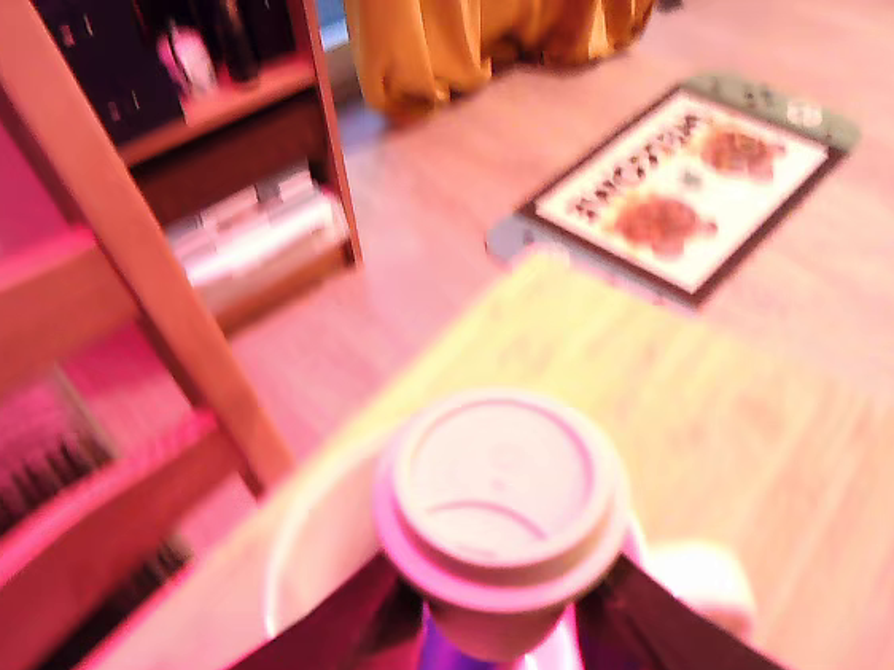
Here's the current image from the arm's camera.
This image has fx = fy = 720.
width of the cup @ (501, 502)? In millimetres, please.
Close to 34 mm.
